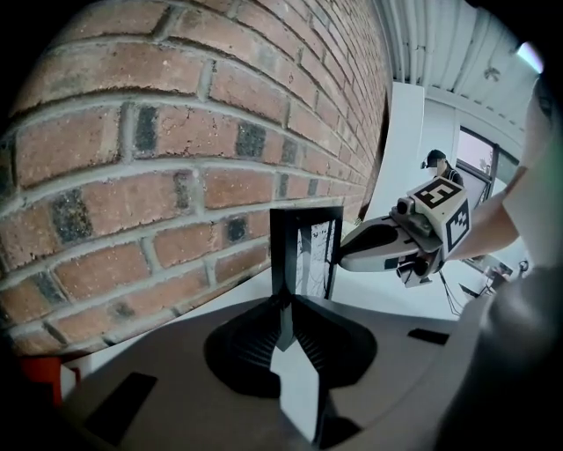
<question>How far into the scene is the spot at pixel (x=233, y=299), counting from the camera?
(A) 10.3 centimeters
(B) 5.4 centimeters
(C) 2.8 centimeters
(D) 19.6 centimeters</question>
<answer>D</answer>
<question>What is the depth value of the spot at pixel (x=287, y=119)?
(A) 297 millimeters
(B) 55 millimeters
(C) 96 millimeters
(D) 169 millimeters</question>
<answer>D</answer>
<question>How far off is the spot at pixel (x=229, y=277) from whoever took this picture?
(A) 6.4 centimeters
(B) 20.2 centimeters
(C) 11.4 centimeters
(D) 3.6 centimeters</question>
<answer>B</answer>
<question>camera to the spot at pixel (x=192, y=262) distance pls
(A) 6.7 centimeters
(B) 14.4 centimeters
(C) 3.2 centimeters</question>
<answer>B</answer>
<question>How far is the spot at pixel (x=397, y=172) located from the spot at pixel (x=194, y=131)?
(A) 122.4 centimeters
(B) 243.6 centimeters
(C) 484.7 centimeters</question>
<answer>A</answer>
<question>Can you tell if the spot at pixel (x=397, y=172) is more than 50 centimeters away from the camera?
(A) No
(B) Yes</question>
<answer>B</answer>
